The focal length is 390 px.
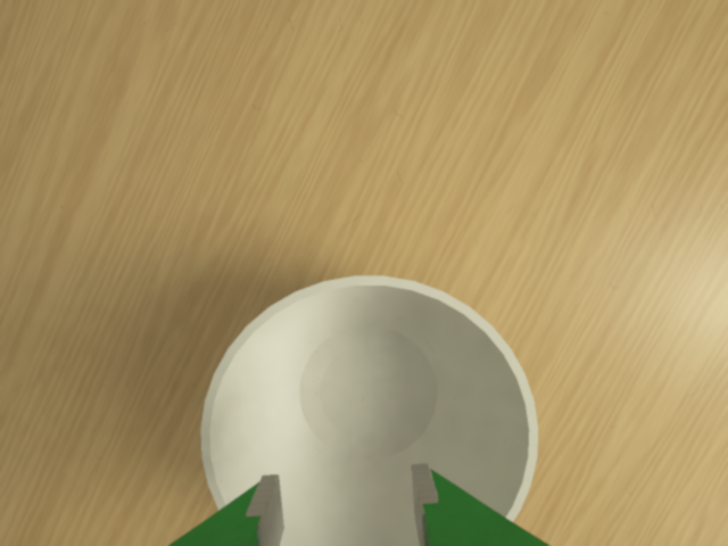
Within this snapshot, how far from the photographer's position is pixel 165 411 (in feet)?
0.589

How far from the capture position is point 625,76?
0.166 meters

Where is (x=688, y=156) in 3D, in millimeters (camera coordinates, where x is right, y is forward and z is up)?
(139, 169, 50)

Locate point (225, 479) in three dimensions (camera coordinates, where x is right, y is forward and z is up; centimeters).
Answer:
(-4.8, 13.8, -7.2)

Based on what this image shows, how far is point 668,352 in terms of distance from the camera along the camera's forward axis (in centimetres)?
17.7

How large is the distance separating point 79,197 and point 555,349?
0.724 feet

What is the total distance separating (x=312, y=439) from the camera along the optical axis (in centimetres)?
17.4

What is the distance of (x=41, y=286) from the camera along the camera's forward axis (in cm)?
17.5

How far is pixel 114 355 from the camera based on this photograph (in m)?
0.177

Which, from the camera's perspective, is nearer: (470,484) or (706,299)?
(470,484)

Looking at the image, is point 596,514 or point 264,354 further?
point 596,514

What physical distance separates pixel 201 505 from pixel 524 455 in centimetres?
14.7

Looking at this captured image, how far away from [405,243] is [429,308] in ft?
0.116

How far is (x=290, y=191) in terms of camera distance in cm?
17.1

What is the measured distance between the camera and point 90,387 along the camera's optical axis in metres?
0.179

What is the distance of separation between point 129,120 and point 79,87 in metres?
0.025

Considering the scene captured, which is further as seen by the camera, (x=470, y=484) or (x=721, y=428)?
(x=721, y=428)
